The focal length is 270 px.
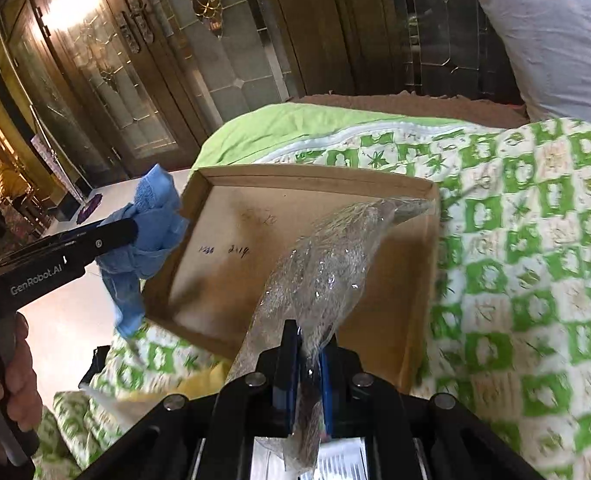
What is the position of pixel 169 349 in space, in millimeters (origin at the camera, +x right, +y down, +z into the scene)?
(-149, 126, 271)

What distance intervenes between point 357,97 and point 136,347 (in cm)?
61.4

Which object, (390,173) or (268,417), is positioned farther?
(390,173)

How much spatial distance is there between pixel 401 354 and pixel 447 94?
95.7 cm

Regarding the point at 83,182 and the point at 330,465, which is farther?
the point at 83,182

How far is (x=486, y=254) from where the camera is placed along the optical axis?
21.2 cm

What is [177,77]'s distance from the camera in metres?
0.979

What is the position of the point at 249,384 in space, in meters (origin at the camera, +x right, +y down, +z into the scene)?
(-0.014, 0.043, 0.071)

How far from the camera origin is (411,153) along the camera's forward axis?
11.62 inches

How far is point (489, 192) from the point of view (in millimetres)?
215

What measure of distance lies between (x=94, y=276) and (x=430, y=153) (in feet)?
5.284

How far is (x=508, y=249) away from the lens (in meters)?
0.201

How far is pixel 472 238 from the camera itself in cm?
23.1

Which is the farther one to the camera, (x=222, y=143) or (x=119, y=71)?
(x=119, y=71)

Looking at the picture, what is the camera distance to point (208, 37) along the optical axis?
0.807 m

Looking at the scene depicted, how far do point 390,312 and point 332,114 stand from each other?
0.278 metres

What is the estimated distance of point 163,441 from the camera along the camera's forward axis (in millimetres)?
45
